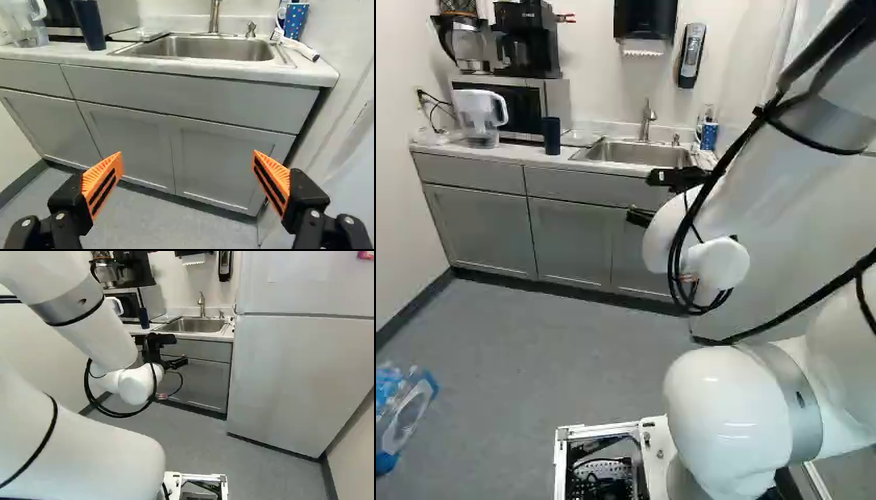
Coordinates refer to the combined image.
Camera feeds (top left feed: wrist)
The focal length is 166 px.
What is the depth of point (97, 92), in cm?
68.0
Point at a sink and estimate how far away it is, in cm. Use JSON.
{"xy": [200, 49], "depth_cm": 91.7}
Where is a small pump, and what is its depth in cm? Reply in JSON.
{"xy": [251, 30], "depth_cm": 83.5}
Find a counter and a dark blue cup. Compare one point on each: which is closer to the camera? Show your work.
Counter: at (236, 70), depth ≈ 47.3 cm
Dark blue cup: at (89, 23), depth ≈ 60.7 cm
Depths: 47.3 < 60.7
Closer to the camera: counter
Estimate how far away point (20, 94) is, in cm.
85.1
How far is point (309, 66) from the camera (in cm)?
45.8
